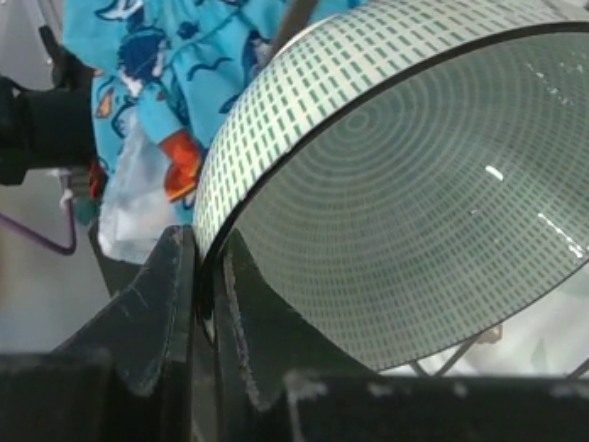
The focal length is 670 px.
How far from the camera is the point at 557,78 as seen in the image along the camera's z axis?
14.9 cm

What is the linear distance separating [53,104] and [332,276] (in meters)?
0.38

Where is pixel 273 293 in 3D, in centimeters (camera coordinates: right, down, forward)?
(-0.3, 1.1, 10.4)

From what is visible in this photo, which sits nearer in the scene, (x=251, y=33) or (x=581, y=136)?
(x=581, y=136)

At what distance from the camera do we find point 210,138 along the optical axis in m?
0.31

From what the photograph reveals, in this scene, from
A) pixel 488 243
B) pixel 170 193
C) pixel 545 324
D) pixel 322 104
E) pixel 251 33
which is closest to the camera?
pixel 322 104

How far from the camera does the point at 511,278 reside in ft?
0.58

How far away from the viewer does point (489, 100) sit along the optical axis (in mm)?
160

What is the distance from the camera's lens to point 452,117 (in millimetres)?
167

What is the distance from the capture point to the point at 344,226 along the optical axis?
0.18 metres

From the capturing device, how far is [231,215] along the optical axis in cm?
11.4

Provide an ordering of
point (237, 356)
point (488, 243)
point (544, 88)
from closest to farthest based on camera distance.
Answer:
point (237, 356) < point (544, 88) < point (488, 243)

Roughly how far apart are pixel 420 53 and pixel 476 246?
8.6cm

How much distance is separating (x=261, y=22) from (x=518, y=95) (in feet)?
0.55

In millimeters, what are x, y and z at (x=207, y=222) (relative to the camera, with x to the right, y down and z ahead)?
(-16, 0, 123)

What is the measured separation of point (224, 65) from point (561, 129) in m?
0.18

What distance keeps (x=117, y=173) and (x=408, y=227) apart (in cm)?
21.1

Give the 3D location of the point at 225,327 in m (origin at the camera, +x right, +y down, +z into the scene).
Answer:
(-0.009, 0.014, 0.091)

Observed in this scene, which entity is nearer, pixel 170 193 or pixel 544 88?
pixel 544 88

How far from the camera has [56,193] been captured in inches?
24.90

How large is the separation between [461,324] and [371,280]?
2.5 cm

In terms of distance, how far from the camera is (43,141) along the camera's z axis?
1.581 ft

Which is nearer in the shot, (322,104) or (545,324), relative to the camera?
(322,104)
